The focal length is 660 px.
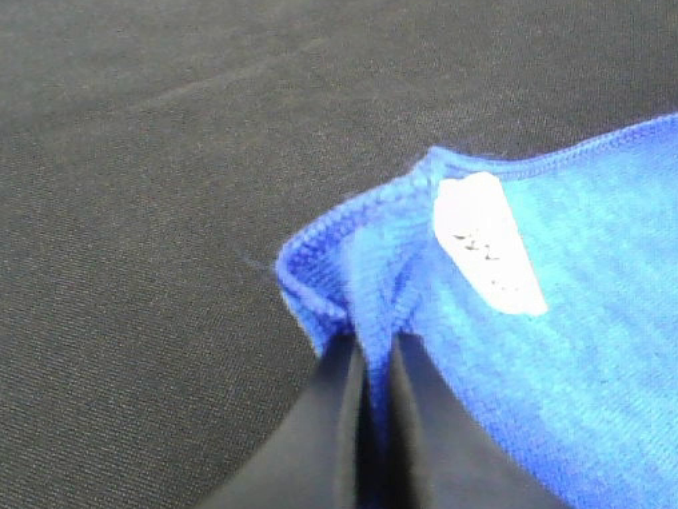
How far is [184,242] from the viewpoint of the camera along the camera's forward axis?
38.5 cm

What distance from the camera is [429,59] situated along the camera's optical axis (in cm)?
46.0

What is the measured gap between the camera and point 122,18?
1.735ft

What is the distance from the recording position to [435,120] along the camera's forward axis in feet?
1.385

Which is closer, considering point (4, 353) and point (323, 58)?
point (4, 353)

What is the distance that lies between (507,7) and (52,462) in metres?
0.416

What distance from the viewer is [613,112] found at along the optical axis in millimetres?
408

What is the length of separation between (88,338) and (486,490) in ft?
1.041

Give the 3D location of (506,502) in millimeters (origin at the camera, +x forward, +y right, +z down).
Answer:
(70, 17, 26)

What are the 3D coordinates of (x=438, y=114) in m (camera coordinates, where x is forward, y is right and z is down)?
(0.426, 0.065, -0.092)

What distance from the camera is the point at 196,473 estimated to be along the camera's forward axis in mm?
307

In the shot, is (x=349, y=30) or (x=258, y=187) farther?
(x=349, y=30)

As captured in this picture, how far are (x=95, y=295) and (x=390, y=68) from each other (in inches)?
9.63

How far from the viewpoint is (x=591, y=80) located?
428 millimetres

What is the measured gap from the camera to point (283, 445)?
8.3 cm

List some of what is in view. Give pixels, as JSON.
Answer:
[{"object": "hemmed towel", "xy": [614, 321]}, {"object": "small white tag", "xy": [487, 245]}]

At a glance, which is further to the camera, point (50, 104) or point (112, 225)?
point (50, 104)

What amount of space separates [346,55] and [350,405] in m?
0.413
